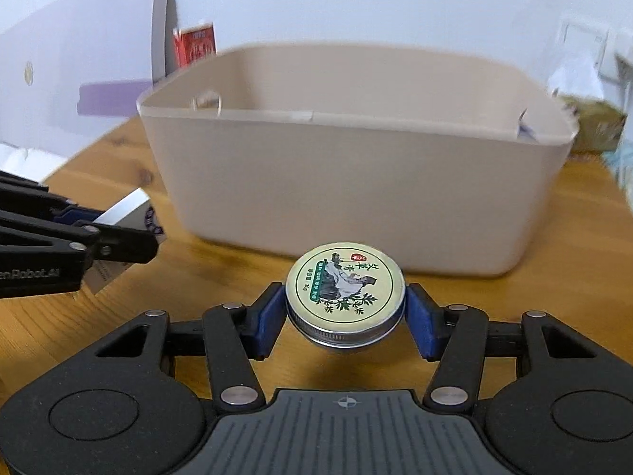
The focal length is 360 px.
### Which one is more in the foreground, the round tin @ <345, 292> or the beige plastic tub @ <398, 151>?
The round tin is nearer.

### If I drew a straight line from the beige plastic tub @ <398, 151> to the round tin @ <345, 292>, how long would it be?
It's about 3 in.

